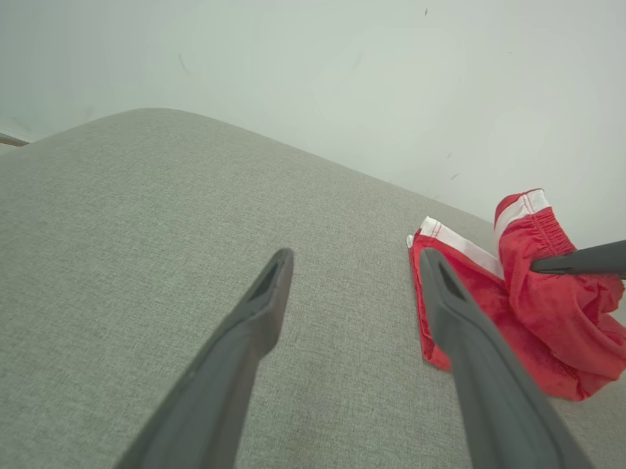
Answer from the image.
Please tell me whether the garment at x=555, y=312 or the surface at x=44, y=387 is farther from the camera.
The garment at x=555, y=312.
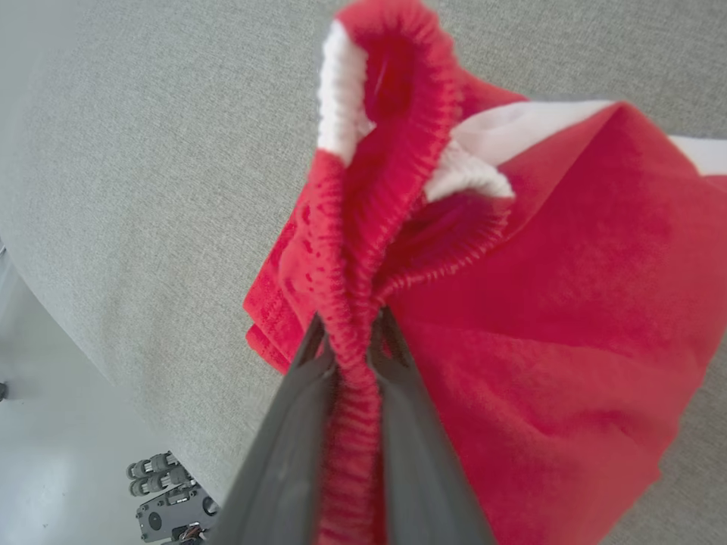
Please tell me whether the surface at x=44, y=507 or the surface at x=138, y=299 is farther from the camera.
The surface at x=44, y=507.
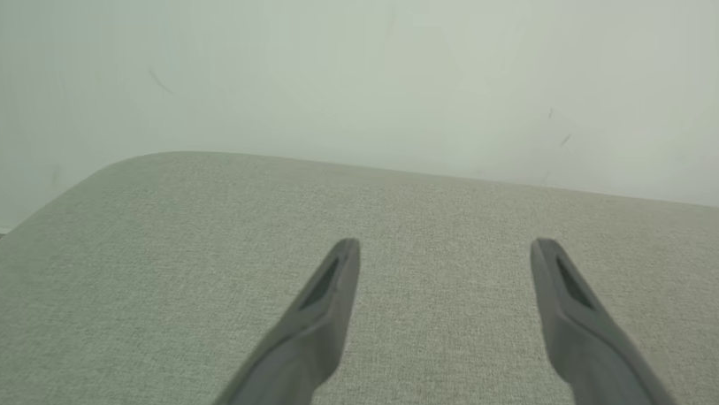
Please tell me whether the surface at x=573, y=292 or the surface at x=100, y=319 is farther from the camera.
The surface at x=100, y=319.
